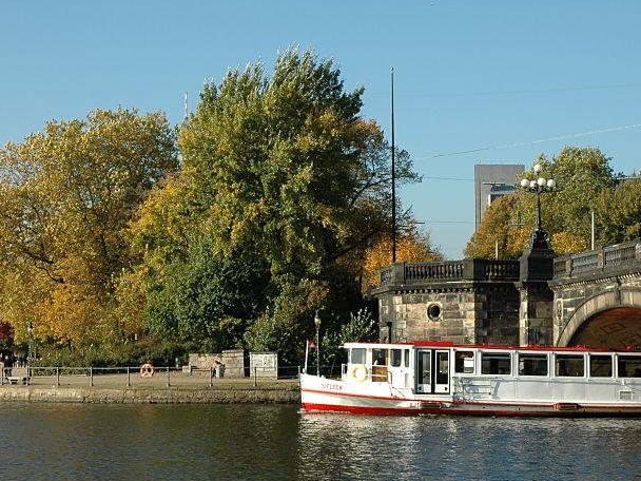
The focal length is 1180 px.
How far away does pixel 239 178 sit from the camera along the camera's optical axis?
64601 mm

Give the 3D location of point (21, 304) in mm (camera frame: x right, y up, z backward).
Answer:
(-18912, -4036, -75050)

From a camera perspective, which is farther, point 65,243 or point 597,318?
point 65,243

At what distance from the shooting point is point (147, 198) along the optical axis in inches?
2984

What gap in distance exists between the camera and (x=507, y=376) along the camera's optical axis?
45973 mm

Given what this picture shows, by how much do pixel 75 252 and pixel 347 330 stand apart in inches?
847

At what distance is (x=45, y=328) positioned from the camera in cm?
7422

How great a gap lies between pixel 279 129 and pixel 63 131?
18.6 meters

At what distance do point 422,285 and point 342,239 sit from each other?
55.6 feet

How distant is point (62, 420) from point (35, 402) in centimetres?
1025

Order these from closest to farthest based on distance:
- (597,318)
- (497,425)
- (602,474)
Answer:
1. (602,474)
2. (497,425)
3. (597,318)

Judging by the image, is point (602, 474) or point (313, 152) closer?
point (602, 474)

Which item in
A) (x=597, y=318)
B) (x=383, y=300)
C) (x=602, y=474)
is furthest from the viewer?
(x=383, y=300)

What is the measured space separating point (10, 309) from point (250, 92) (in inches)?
834

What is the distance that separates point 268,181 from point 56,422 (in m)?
21.8

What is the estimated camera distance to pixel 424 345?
152 feet

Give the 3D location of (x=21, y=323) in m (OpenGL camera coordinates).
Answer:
(-19.21, -5.32, -76.24)

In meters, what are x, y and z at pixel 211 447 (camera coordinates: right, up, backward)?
(-3.31, -6.28, -35.88)

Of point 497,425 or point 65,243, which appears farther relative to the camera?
point 65,243

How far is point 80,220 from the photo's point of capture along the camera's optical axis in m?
73.4

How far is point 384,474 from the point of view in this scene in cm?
3004

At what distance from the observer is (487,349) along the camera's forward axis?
151ft

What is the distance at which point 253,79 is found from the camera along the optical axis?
69.9 m
